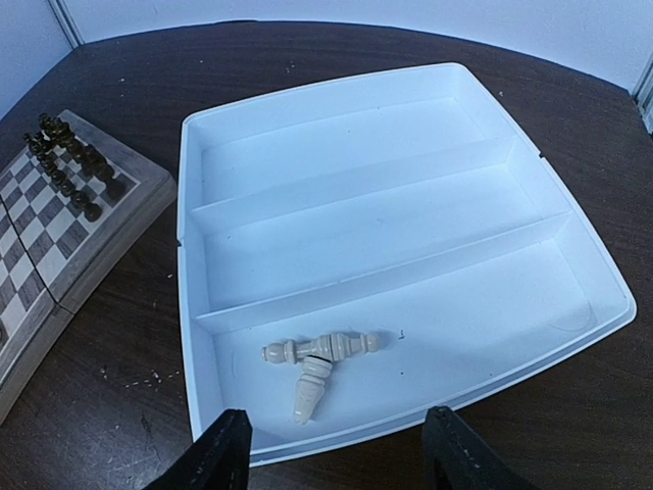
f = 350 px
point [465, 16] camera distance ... 40.0 centimetres
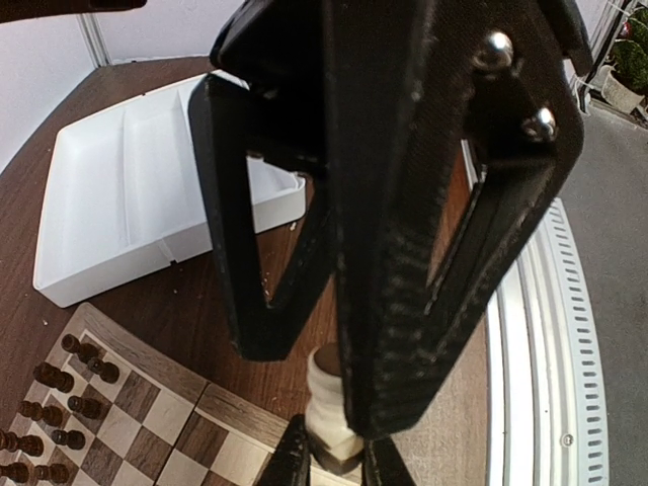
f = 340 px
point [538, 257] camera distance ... 31.0 centimetres
